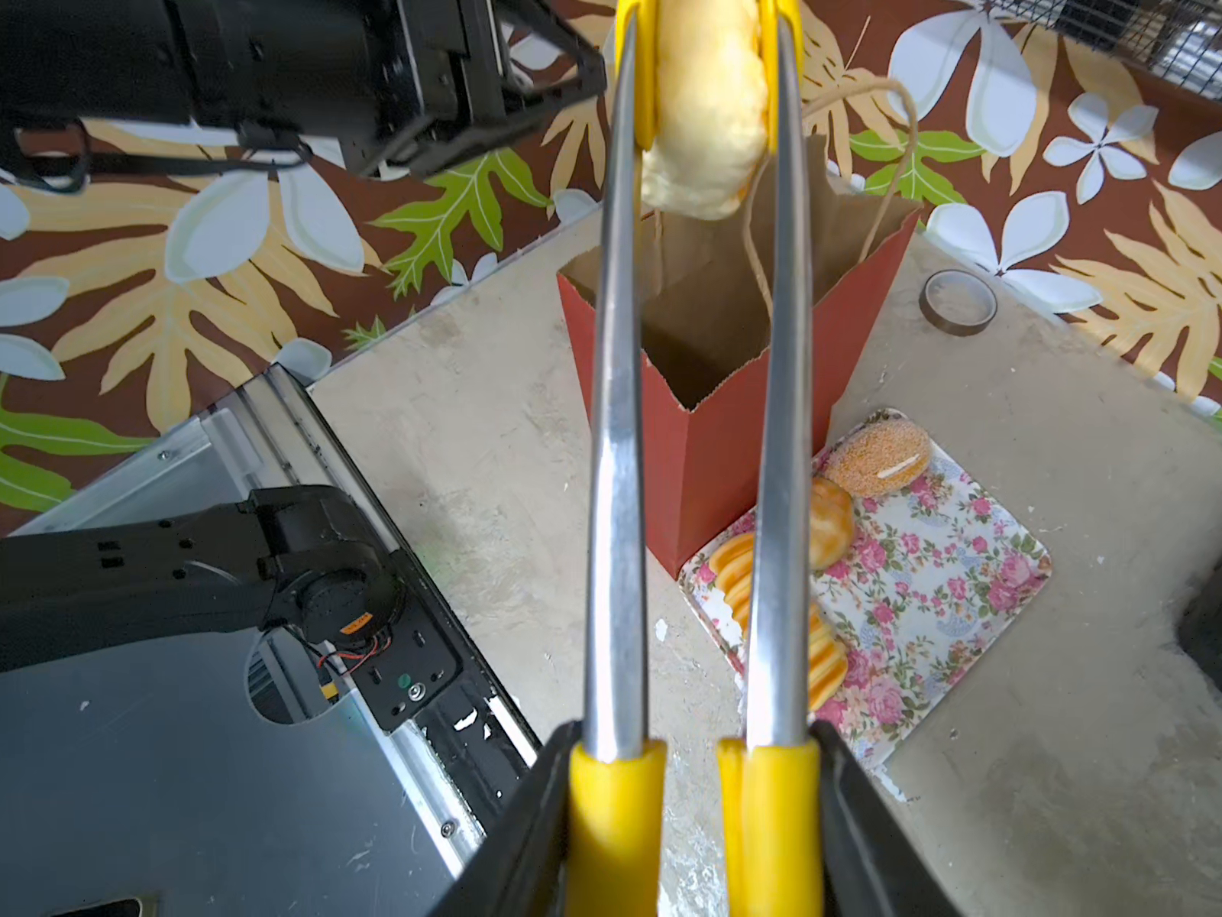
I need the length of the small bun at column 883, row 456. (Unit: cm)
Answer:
10.0 centimeters
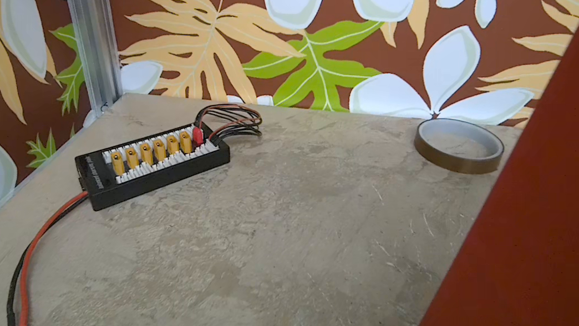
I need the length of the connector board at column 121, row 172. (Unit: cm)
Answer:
13.6 centimeters
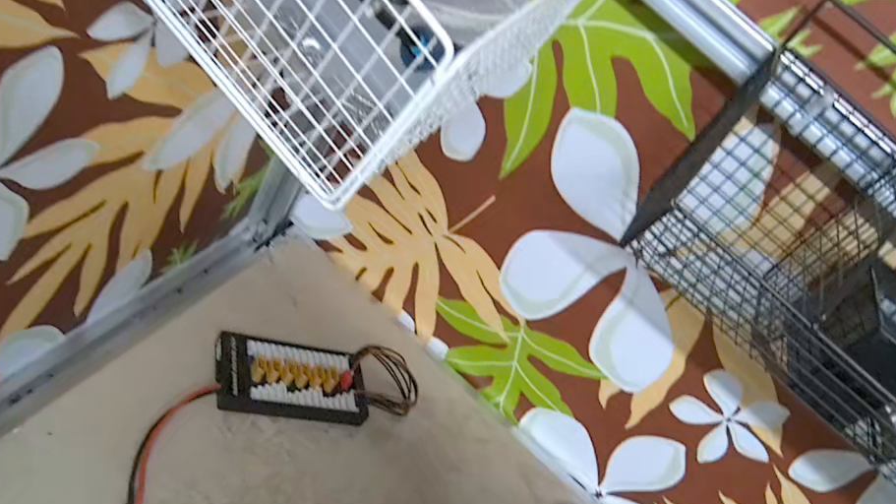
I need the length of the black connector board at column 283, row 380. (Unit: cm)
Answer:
13.5 centimeters
